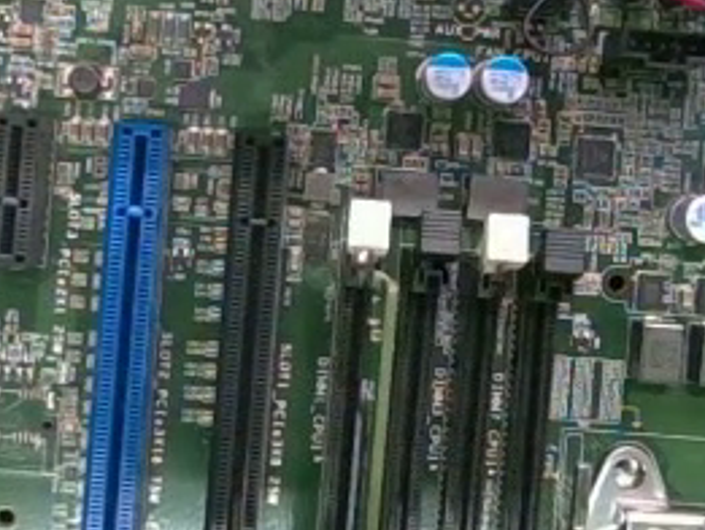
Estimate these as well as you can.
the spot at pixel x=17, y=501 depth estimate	18.6 centimeters.
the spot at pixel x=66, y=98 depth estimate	18.3 centimeters.
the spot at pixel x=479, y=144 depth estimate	18.7 centimeters.
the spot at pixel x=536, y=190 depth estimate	18.8 centimeters.
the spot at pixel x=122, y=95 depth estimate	18.3 centimeters.
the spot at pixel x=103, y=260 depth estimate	18.0 centimeters.
